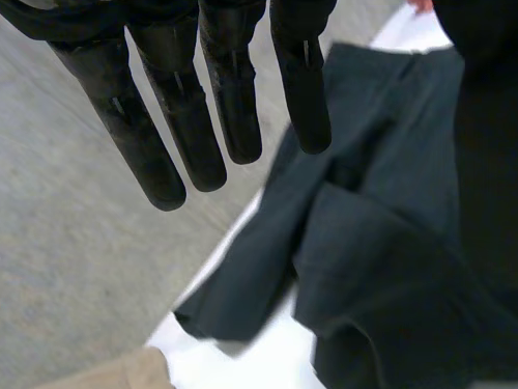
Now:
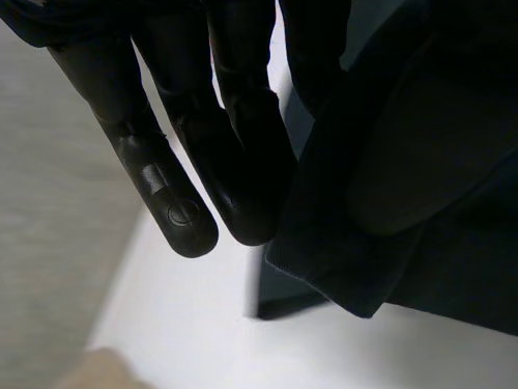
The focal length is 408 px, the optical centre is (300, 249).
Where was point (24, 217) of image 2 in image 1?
[123, 207]
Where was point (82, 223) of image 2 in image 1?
[171, 225]
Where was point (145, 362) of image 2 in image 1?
[183, 367]
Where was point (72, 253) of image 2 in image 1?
[154, 251]
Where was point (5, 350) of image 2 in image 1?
[71, 325]
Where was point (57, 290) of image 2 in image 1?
[131, 282]
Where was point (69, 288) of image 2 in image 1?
[142, 283]
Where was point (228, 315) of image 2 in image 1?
[274, 332]
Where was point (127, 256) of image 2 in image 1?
[203, 267]
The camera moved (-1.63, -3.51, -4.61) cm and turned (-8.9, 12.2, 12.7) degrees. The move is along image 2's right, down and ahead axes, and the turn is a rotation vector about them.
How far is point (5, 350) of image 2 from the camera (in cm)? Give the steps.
Same point in image 1: (71, 325)
Lens distortion: small
Without the rotation = (71, 325) rotated by (8.9, -12.2, -12.7) degrees = (-31, 332)
Shift in x = -31 - 5 = -36 px
Pixels from centre = -31 - 300 = -331 px
Depth = (focal length × move right - pixels from centre × move ahead) / shift = (408 × (-1.63) - (-331) × (-4.61)) / (-36) = (-665.04 - 1525.91) / (-36) = -2190.95 / (-36) = 60.9 cm
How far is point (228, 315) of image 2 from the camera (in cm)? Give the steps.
Same point in image 1: (274, 332)
Lens distortion: small
Without the rotation = (274, 332) rotated by (8.9, -12.2, -12.7) degrees = (199, 283)
Shift in y = 283 - 315 = -32 px
Pixels from centre = 283 - 249 = 34 px
Depth = (focal length × move down - pixels from centre × move ahead) / shift = (408 × (-3.51) - 34 × (-4.61)) / (-32) = (-1432.08 - (-156.74)) / (-32) = -1275.34 / (-32) = 39.9 cm
